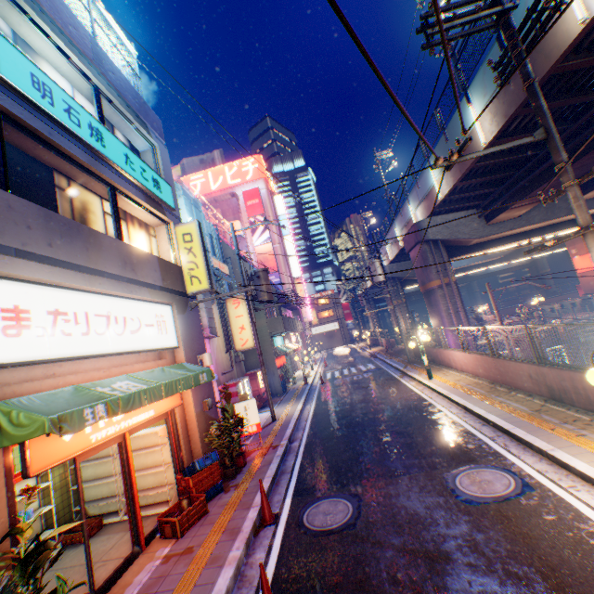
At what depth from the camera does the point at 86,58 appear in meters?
7.75

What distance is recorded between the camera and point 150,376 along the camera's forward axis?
6918 mm

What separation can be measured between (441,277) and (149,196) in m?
17.7

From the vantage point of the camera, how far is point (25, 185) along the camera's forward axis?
5.82 metres

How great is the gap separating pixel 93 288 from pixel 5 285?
5.23 ft

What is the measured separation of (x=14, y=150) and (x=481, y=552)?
1060 centimetres

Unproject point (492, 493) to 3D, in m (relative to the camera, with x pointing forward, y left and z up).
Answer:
(5.59, -3.67, -3.69)

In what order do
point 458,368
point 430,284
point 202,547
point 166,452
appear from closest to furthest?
point 202,547 → point 166,452 → point 458,368 → point 430,284

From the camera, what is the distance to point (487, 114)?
11.7 meters

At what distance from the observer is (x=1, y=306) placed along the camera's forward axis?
4.31 meters

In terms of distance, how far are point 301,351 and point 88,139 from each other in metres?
33.7

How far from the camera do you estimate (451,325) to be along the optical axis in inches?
773

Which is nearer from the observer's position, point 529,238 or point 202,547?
point 202,547

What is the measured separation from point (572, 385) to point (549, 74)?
357 inches

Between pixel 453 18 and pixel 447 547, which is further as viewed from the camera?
pixel 453 18

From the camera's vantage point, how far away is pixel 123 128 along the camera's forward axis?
382 inches

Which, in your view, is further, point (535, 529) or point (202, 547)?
point (202, 547)

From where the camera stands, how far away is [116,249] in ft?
23.0

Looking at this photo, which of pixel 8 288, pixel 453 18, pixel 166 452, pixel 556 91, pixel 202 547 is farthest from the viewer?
pixel 556 91

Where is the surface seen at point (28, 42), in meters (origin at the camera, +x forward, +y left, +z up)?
(6.75, 6.10, 5.79)

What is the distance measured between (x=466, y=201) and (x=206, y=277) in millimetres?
17359

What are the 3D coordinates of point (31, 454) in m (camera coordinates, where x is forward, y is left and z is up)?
(4.32, 3.87, -2.29)

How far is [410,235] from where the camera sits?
21438 mm
